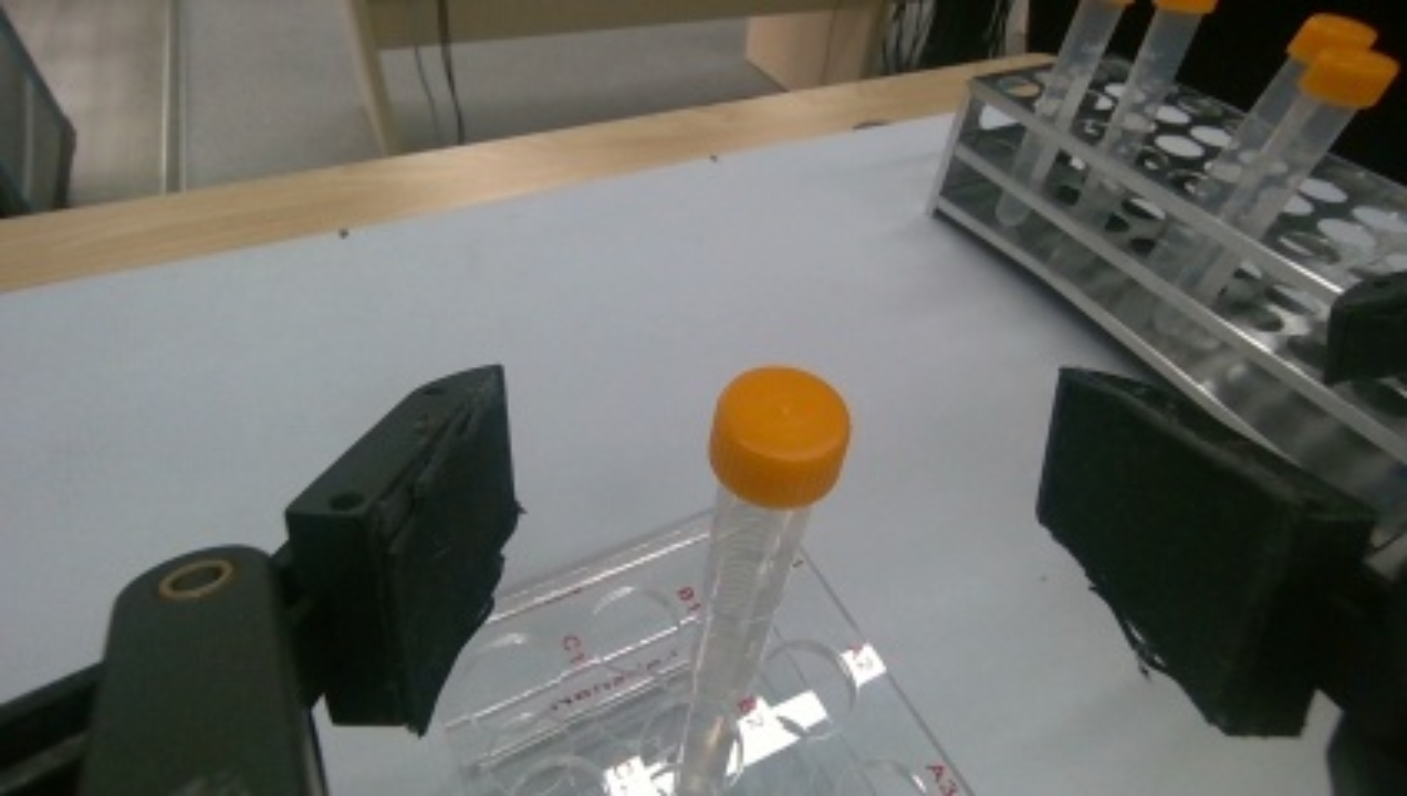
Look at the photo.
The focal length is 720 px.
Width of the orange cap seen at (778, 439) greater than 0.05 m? No.
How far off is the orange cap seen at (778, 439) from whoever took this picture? 10.5 cm.
